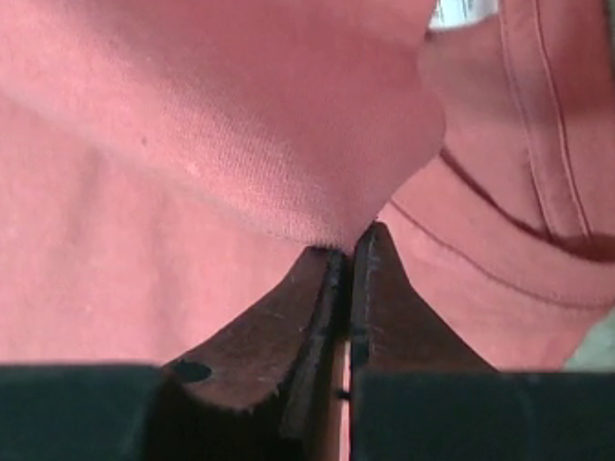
Which sits in front relative to the camera, the point at x=338, y=158 or the point at x=450, y=92? Answer in JSON.
Answer:
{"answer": "point at x=338, y=158"}
distance from camera to the red t-shirt at x=109, y=43? (in meters) Answer in JSON.
Answer:
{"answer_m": 0.175}
Which is nearer to us in this shot, the point at x=212, y=414 or the point at x=592, y=24? Answer in JSON.
Answer:
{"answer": "point at x=212, y=414"}
From the camera's point of view, which is nearer: the point at x=469, y=24 or the point at x=114, y=309? Answer in JSON.
Answer:
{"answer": "point at x=469, y=24"}
Work out how far the point at x=87, y=269 is from the camera's viewpoint. (in meters) Answer in JSON.
Answer:
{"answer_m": 0.250}
Any idea how far the point at x=212, y=414 is from the red t-shirt at x=109, y=43? (in meters) Answer in JSON.
Answer:
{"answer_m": 0.148}
Estimate the true distance between the point at x=338, y=158 and the point at x=87, y=269. (in meters) Answer in JSON.
Answer:
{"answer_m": 0.129}
